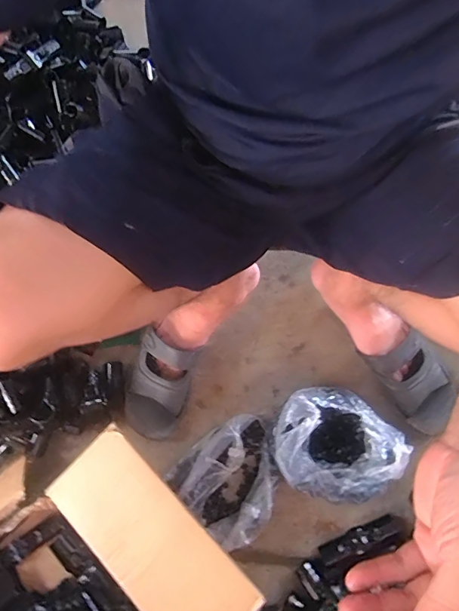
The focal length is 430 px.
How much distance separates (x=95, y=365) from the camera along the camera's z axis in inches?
29.20

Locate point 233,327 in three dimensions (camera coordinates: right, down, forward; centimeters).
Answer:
(0.8, 4.1, 77.6)

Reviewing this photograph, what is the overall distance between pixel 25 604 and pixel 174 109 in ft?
2.280

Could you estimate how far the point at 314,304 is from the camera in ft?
2.612

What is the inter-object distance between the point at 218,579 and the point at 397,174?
0.548 metres

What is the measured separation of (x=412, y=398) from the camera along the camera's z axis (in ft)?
2.328

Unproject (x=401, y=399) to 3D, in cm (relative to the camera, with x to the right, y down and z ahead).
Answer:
(29.0, 15.9, 71.8)

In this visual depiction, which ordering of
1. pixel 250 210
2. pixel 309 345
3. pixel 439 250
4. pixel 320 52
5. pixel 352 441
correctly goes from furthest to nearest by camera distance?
pixel 309 345 → pixel 352 441 → pixel 250 210 → pixel 439 250 → pixel 320 52

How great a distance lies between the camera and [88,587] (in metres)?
0.628

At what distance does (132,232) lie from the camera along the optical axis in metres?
0.433

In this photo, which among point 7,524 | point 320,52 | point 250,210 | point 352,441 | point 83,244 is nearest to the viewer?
point 320,52

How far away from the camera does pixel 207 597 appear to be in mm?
550

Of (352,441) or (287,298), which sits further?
(287,298)

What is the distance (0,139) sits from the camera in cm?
78.6

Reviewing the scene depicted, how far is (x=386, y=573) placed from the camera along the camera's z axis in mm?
294

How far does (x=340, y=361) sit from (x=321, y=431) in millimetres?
128

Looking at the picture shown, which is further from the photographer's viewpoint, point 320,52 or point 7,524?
point 7,524

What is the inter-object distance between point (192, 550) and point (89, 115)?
782 millimetres

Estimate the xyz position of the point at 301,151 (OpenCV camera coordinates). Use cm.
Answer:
(6.9, -14.7, 40.6)

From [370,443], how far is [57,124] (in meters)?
0.811

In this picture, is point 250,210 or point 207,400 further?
point 207,400

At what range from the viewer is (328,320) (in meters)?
0.787

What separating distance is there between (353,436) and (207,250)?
404 millimetres
